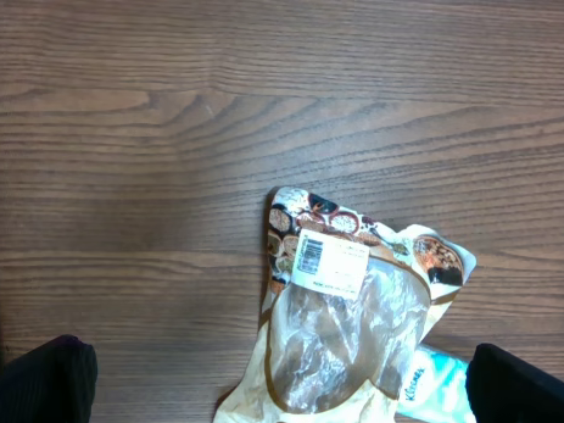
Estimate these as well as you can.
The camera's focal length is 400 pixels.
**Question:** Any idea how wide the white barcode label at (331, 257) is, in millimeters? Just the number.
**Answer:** 48

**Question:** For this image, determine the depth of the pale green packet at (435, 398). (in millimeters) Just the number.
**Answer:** 304

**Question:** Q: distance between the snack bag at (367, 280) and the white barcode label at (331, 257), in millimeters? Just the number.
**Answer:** 29

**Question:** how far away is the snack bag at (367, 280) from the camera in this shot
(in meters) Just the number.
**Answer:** 0.271

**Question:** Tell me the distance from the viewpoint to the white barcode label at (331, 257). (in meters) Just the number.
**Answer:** 0.271

